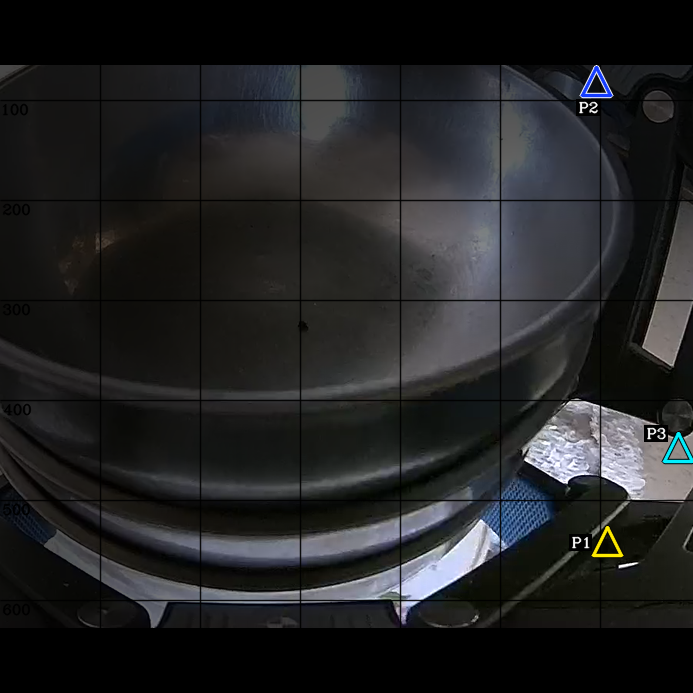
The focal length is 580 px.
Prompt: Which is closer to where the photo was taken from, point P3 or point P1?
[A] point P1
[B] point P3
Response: [A] point P1

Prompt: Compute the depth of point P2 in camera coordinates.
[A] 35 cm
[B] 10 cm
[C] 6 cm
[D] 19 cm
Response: [B] 10 cm

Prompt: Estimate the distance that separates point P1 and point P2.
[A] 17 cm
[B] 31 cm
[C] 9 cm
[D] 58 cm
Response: [C] 9 cm

